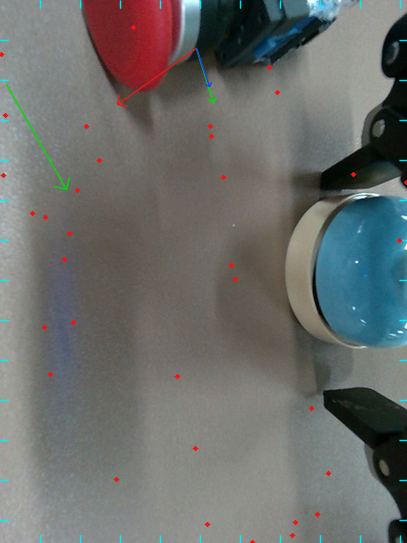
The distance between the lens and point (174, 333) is four inches.
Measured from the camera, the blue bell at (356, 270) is four inches away.
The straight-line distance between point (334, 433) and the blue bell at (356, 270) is three inches.
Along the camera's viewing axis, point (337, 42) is five inches out.
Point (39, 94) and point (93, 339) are three inches apart.
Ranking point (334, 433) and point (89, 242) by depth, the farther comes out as point (334, 433).
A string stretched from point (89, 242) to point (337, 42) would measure five inches.
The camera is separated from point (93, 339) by four inches.
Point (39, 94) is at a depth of four inches.
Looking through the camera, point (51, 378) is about four inches away.
